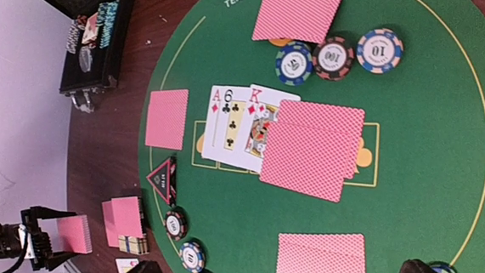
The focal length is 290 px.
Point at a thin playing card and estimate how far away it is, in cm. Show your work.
Location: (261, 111)
Opposite edges: (253, 171), (275, 89)
Apparent size = √((275 - 253)² + (171 - 89)²) = 85 px
True size ≈ 8.9 cm
Distance = focal length · true size / apparent size = 290 · 8.9 / 85 = 30.4 cm
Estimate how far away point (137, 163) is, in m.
0.424
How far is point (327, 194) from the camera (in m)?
0.260
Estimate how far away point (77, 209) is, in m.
0.559
